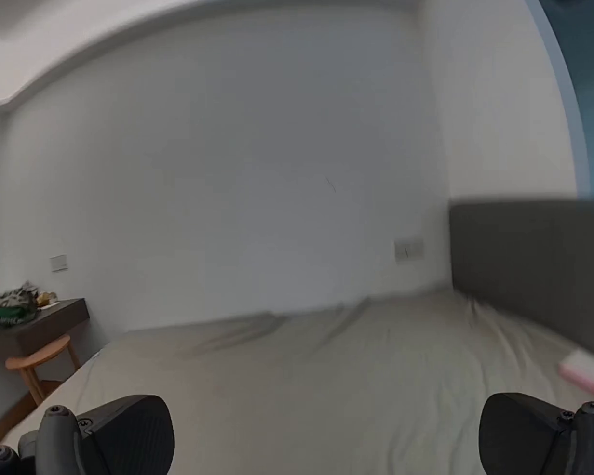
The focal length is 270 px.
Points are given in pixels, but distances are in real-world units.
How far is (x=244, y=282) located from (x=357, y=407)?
3.059 ft

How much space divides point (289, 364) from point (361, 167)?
1.010 metres

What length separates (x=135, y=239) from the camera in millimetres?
1376

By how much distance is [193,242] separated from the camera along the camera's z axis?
4.539ft

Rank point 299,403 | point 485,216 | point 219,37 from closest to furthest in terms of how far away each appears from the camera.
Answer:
point 299,403, point 485,216, point 219,37

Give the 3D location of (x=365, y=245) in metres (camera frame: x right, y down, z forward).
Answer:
(0.358, 0.039, 1.398)

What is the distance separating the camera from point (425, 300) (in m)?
1.254

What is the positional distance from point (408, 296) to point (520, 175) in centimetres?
84.3

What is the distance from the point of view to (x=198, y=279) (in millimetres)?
1400

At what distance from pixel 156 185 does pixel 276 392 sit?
1.198 metres

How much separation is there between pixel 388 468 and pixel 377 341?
57.5 cm

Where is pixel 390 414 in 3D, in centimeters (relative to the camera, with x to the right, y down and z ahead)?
(22.2, 43.3, 54.9)

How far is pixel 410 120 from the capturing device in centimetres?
134.9

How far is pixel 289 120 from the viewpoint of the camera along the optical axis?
1.349 metres

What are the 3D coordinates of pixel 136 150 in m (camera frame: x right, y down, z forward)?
(-0.905, -0.501, 1.342)

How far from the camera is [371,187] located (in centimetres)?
137.5

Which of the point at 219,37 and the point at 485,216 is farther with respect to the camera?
the point at 219,37

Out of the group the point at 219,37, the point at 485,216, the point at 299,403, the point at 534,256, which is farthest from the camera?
the point at 219,37

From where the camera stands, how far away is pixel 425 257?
1405 millimetres

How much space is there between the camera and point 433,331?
0.920 m

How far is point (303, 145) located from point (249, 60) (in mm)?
597

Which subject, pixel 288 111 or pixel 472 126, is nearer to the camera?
pixel 472 126

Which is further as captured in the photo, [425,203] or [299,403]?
[425,203]
